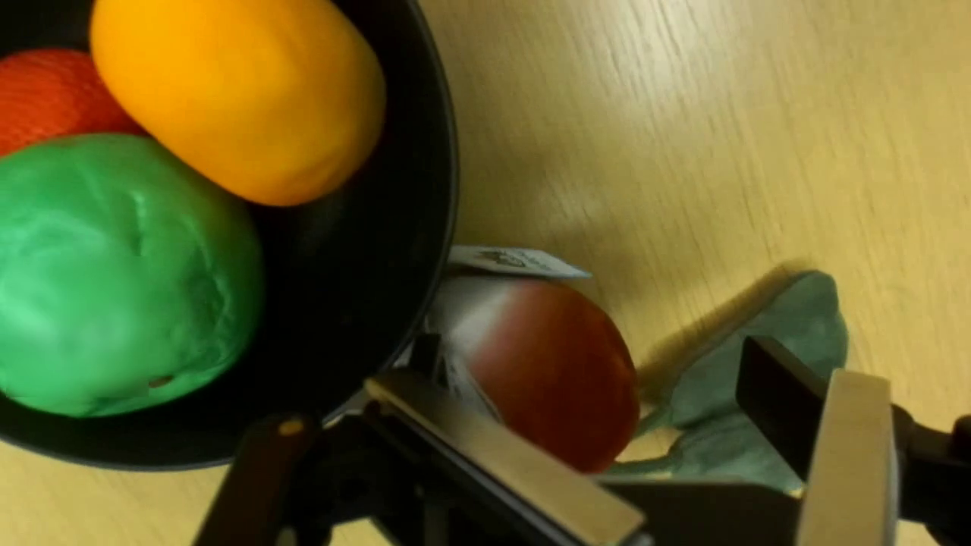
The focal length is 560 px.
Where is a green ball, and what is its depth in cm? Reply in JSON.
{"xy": [133, 264], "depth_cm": 13.9}
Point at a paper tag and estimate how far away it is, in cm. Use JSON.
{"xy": [527, 262], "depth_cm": 19.2}
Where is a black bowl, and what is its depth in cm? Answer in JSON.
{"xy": [355, 247], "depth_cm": 19.3}
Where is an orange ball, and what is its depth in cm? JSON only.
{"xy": [58, 103], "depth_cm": 15.5}
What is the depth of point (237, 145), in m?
0.139
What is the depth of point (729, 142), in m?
0.203
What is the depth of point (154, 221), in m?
0.142
